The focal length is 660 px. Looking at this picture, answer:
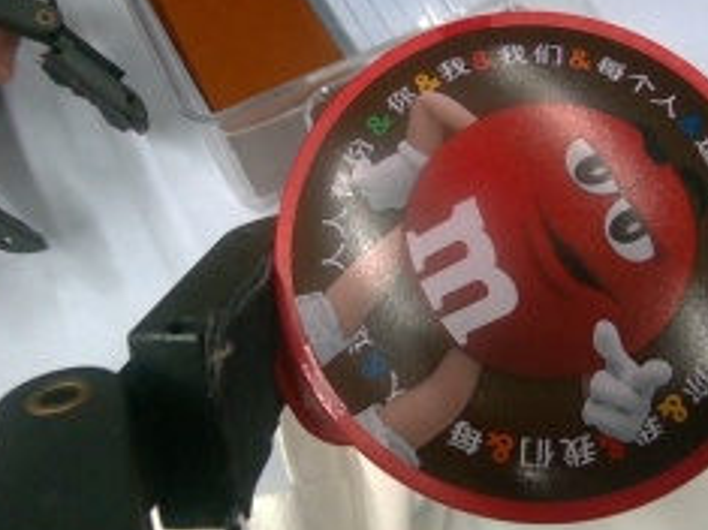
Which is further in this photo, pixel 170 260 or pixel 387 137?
pixel 170 260

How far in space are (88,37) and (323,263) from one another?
26.0 cm

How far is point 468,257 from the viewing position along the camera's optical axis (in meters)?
0.083

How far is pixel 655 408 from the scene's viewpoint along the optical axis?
0.077m

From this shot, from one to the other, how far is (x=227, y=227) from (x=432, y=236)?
197mm

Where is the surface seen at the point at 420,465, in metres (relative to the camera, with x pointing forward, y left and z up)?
(0.080, -0.008, -0.024)

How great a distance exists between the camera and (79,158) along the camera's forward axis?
0.930 feet

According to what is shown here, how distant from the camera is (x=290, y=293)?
86mm

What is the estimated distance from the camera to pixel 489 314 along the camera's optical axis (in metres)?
0.082

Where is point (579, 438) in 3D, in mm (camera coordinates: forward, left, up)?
(78, -28, -21)

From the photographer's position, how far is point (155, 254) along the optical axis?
270 millimetres

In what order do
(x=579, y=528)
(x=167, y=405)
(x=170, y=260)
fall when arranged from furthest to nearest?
(x=170, y=260), (x=579, y=528), (x=167, y=405)

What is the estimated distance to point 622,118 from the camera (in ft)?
0.266

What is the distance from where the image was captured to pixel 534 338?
0.081m

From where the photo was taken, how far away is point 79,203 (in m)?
0.278

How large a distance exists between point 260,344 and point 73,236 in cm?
21.6

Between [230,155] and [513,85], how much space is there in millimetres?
153

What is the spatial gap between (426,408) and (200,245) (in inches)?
7.95

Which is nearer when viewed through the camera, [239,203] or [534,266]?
[534,266]

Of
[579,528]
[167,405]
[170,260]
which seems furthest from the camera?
[170,260]

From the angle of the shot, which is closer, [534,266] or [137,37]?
[534,266]

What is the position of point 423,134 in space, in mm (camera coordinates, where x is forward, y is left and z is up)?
(85, -9, 17)
